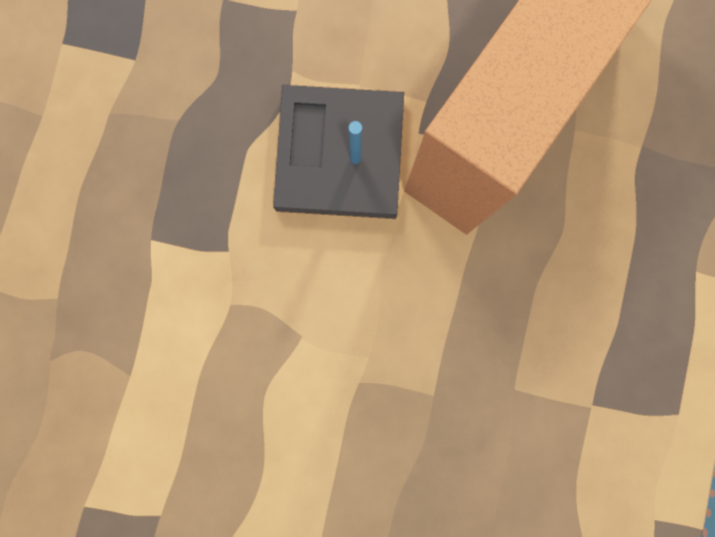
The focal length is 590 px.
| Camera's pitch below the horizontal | 85° |
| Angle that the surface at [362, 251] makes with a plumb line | 90° |
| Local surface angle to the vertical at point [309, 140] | 90° |
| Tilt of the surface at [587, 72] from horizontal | 0° |
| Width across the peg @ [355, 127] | 0.8cm |
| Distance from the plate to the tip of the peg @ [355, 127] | 6.6cm |
